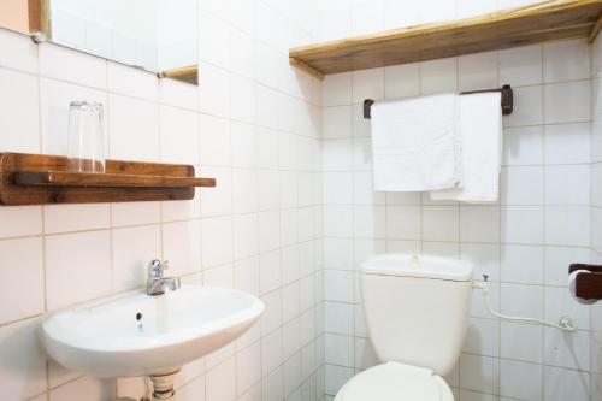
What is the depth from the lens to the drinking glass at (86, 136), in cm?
83.1
